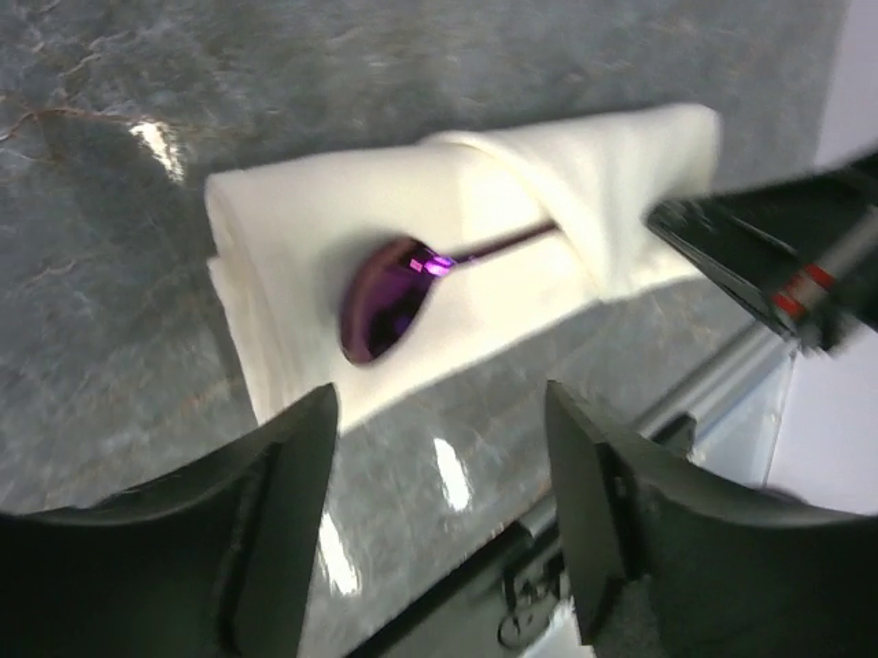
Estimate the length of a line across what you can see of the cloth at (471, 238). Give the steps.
Actual size: about 8.9 cm
Edge pixels: (453, 132), (492, 354)
Size in pixels = sqrt((492 - 453)^2 + (354 - 132)^2) = 225 px
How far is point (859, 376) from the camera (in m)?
0.513
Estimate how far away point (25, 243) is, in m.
0.130
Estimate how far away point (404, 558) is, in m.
0.264
